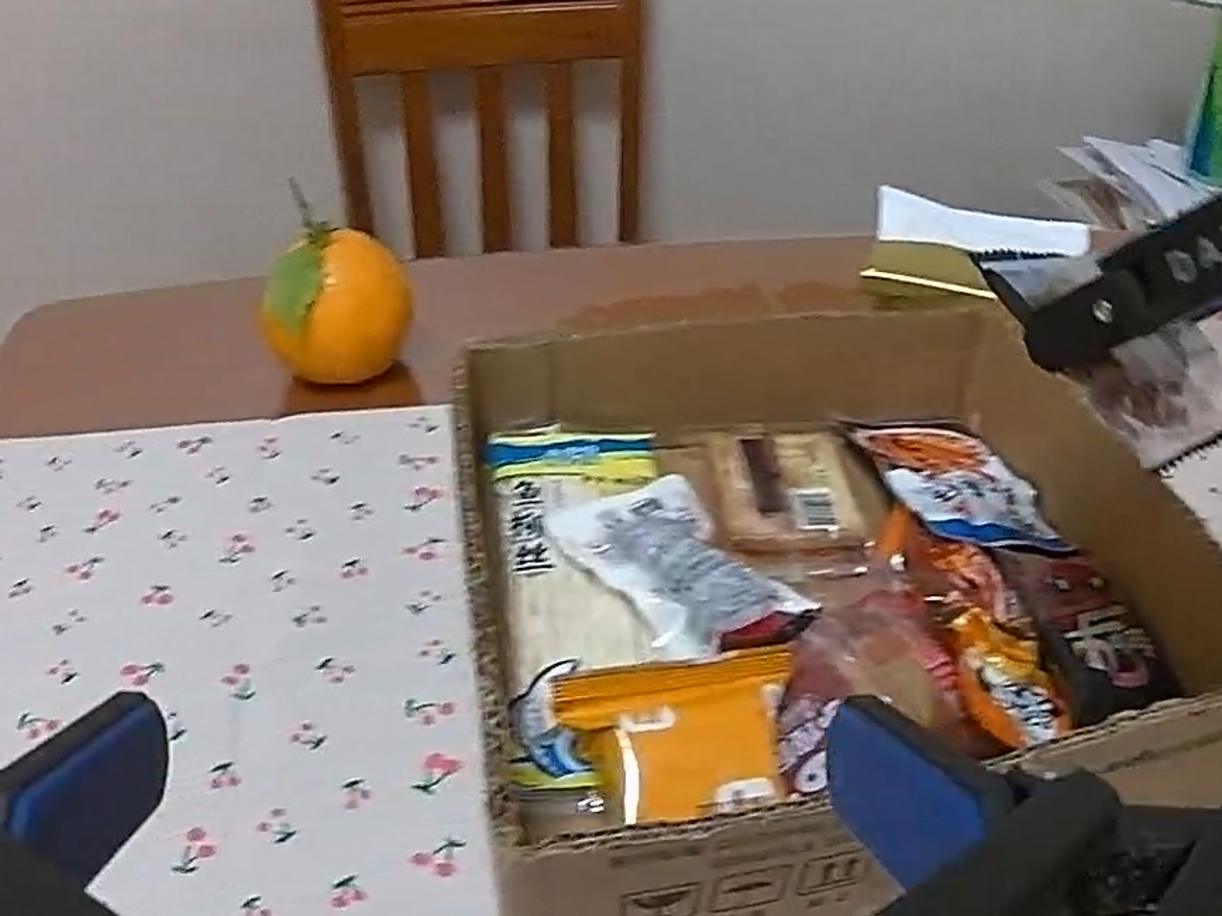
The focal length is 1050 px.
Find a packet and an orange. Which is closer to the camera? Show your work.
Packet: pixel (1166, 392), depth ≈ 21.9 cm
Orange: pixel (334, 303), depth ≈ 51.1 cm
Depths: 21.9 < 51.1
Closer to the camera: packet
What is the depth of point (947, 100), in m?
1.272
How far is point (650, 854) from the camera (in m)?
0.231
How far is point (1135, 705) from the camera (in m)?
0.298
